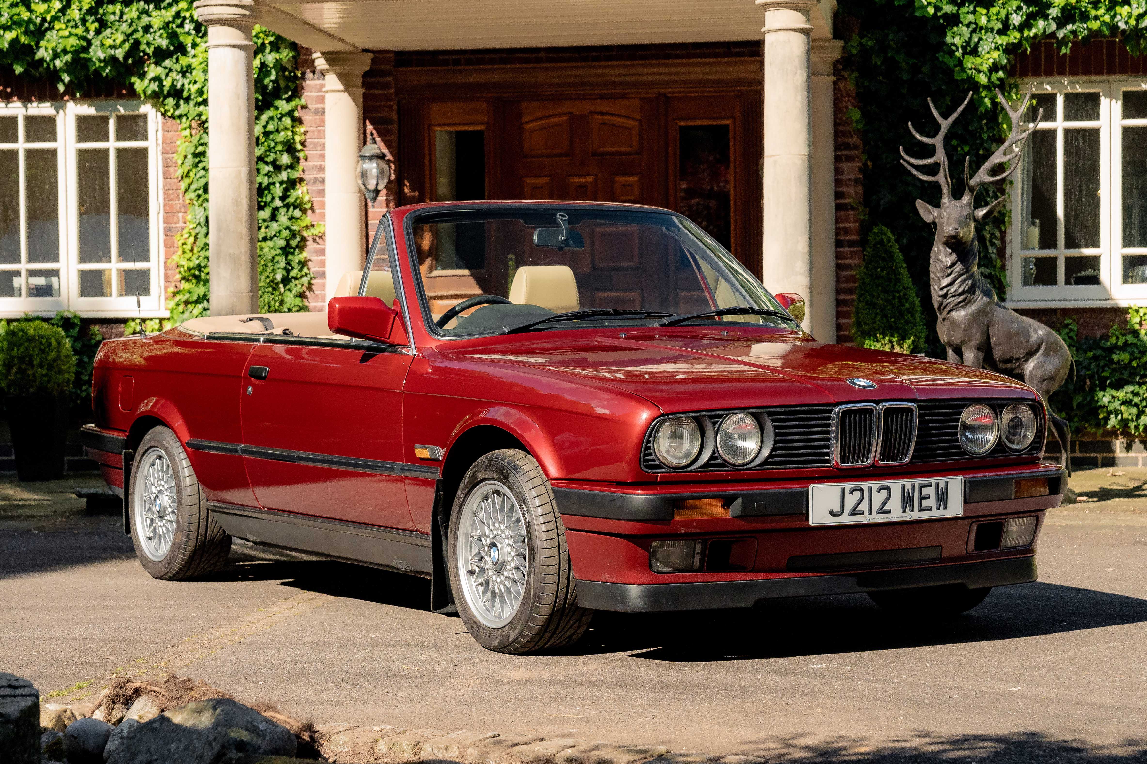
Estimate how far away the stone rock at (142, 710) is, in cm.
768.5
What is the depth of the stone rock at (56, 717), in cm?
785.7
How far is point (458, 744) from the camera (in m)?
7.042
